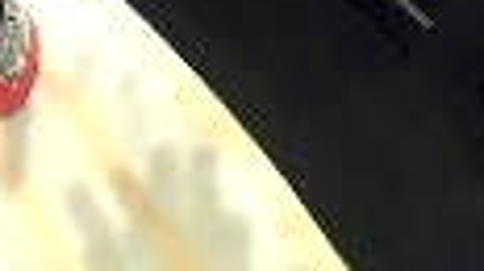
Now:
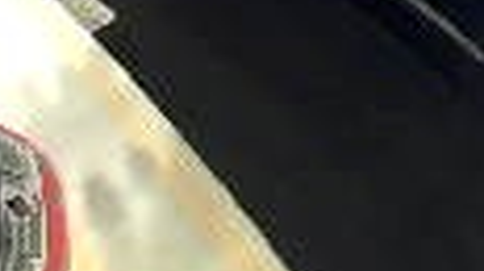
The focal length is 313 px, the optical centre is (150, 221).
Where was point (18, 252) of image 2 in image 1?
[9, 44]
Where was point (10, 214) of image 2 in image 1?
[8, 23]
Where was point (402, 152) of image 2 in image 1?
[350, 105]
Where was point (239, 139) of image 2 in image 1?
hidden
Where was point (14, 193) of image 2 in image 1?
[13, 14]
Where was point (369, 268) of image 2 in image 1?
[315, 205]
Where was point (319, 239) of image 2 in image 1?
hidden
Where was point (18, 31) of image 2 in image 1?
out of view
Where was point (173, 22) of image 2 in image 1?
out of view
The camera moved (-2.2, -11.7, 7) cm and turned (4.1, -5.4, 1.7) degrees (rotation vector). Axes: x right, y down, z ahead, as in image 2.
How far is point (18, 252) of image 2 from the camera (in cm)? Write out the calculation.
In image 1: (9, 44)
Lens distortion: too large to triangulate
Depth by eye: about 12.9 cm
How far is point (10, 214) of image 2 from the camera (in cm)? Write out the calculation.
In image 1: (8, 23)
Lens distortion: too large to triangulate
Depth by eye: about 12.7 cm
